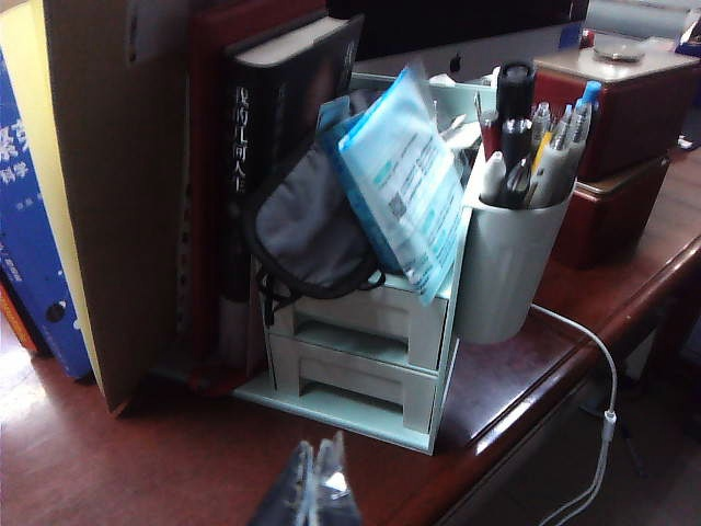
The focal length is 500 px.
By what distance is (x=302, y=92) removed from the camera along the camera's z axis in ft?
0.95

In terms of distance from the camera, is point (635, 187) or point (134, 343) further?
point (635, 187)

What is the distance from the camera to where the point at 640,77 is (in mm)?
463

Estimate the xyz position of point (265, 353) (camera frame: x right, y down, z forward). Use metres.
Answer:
(-0.071, 0.071, 0.387)

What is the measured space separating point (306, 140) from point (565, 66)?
1.056 ft

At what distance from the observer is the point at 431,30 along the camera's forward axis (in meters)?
0.69

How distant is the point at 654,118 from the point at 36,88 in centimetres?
52.7

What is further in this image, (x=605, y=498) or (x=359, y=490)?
(x=605, y=498)

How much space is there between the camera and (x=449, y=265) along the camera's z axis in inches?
11.25

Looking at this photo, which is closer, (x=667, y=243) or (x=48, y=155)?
(x=48, y=155)

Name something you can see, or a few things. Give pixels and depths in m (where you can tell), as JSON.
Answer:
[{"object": "white cable", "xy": [609, 429]}, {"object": "pen cup", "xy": [510, 270], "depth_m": 0.276}, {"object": "brown folder", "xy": [126, 196], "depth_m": 0.282}, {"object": "blue book", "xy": [34, 240], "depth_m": 0.343}]

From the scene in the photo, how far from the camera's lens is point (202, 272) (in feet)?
1.09

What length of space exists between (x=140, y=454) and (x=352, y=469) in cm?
14.9

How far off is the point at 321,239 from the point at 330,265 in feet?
0.05

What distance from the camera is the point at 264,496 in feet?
1.06

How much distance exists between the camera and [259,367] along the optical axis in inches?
15.47

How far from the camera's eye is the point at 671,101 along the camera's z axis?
1.651 ft

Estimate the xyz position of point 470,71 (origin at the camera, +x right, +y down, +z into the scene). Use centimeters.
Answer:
(17.7, -29.5, 77.8)
